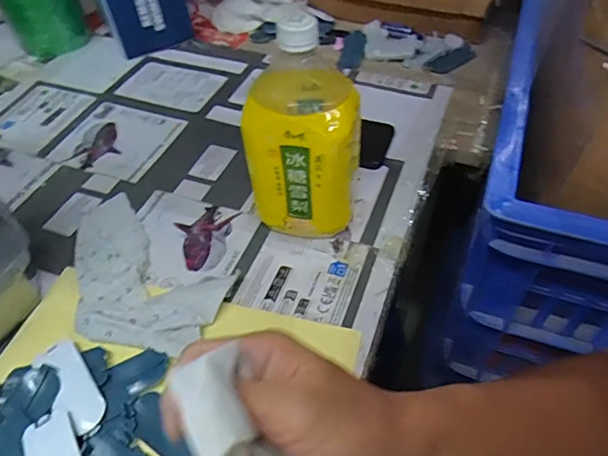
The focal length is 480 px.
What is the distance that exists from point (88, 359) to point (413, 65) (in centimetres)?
55.9

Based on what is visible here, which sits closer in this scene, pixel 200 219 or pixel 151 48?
pixel 200 219

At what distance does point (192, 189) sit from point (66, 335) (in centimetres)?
19.7

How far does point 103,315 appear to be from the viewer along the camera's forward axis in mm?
403

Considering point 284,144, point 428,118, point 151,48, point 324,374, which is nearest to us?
point 324,374

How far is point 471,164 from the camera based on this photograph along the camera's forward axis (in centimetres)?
58.0

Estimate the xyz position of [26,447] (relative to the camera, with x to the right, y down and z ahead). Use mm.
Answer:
(-193, 153, 337)

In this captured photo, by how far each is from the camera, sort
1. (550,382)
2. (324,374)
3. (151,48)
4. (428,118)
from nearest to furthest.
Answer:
(324,374) → (550,382) → (428,118) → (151,48)

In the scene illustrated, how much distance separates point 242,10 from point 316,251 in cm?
48.2

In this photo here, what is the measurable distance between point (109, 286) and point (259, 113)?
0.674 ft

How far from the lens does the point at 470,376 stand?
0.594 meters

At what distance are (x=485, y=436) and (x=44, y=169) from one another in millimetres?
530

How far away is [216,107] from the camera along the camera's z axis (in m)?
0.628

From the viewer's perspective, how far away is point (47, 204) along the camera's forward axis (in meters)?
0.527

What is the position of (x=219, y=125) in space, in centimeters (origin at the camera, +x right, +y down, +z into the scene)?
(-10.6, -12.8, 60.5)

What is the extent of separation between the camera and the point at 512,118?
44.9cm

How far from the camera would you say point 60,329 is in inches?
16.40

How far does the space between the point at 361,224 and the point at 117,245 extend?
0.244 m

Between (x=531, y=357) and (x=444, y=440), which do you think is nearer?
(x=444, y=440)

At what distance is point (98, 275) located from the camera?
1.452 ft

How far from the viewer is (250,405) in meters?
0.238

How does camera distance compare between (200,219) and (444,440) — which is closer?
(444,440)

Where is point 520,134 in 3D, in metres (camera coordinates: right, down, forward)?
(0.195, -0.085, 0.438)
